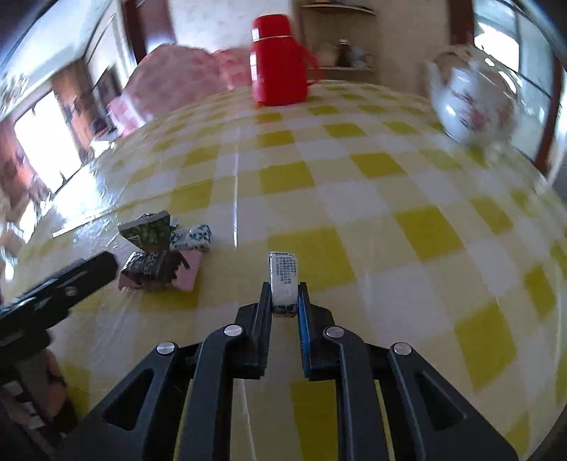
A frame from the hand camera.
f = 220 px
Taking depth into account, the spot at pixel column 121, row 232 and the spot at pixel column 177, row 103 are 40.5 inches apart.
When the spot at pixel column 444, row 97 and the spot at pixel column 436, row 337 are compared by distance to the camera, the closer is the spot at pixel column 436, row 337.
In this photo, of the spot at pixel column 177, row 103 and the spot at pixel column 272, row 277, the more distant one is the spot at pixel column 177, row 103.
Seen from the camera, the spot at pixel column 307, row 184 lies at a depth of 8.6 inches.
